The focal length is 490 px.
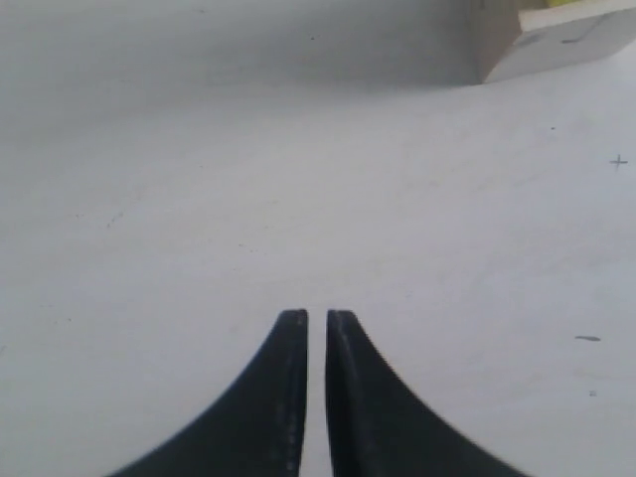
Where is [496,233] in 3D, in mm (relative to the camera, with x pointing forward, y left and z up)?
(301, -110, -10)

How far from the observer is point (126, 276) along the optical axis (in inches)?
12.70

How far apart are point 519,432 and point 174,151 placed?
0.28 metres

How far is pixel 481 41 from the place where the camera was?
11.33 inches

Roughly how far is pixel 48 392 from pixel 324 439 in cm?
18.4

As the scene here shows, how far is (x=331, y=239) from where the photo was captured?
31.1 cm

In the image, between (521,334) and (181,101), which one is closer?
(521,334)

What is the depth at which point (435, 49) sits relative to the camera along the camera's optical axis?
0.31 metres

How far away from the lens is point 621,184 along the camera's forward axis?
295 mm

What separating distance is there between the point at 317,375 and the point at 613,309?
18.1cm

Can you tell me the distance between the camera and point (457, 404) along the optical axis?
29.9 cm

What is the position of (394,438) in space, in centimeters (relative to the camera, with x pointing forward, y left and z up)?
(6.7, -1.1, -3.0)

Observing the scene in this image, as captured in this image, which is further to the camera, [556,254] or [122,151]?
[122,151]

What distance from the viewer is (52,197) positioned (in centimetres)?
33.0

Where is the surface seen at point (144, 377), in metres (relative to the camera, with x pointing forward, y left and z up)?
(0.319, 0.111, -0.104)

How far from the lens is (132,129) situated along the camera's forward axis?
327 millimetres

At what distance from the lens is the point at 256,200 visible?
1.038 feet

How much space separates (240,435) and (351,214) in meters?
0.25

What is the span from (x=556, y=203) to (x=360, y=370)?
0.25m

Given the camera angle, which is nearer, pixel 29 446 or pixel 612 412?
pixel 612 412

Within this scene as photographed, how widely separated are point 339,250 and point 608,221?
0.530 feet
